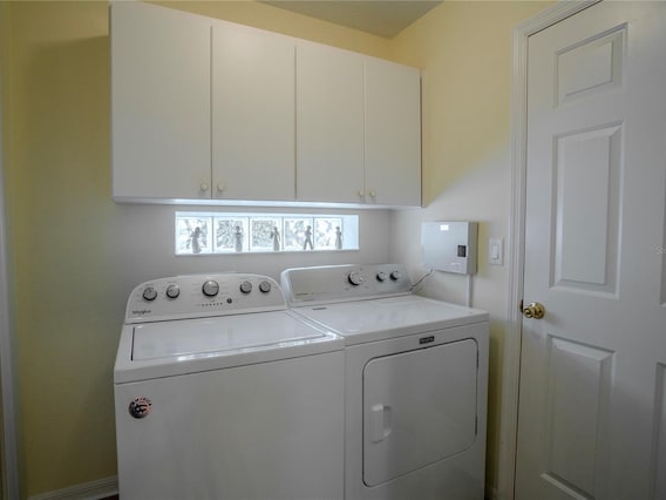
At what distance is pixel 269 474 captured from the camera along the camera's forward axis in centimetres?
119

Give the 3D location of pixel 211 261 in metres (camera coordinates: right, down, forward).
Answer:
(-0.66, 0.06, 1.97)

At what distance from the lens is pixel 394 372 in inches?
56.2

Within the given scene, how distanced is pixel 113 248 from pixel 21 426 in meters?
0.89

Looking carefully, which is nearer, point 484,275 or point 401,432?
point 401,432

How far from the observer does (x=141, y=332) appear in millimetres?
1392

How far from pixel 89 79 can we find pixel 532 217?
6.99ft

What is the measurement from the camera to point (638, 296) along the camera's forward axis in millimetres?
1283

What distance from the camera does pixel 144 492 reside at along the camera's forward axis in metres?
1.02

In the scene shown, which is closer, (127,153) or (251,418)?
(251,418)

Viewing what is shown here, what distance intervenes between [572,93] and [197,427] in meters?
1.81

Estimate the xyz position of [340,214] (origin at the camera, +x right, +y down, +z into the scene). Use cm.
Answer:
(5, -23, 238)

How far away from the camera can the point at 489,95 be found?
1.79m

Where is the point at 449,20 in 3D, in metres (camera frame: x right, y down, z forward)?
(0.63, -1.24, 2.00)

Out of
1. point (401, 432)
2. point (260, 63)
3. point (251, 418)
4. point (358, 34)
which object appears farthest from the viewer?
point (358, 34)

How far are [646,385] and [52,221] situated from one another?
2471mm

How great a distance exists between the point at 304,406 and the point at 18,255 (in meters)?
1.47

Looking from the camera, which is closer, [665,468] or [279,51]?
[665,468]

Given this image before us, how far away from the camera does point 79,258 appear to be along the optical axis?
67.4 inches

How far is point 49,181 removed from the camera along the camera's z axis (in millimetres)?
1661

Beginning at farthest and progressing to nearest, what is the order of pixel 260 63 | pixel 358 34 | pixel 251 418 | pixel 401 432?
pixel 358 34
pixel 260 63
pixel 401 432
pixel 251 418

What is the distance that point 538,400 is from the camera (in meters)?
1.61

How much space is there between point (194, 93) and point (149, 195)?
0.48 metres
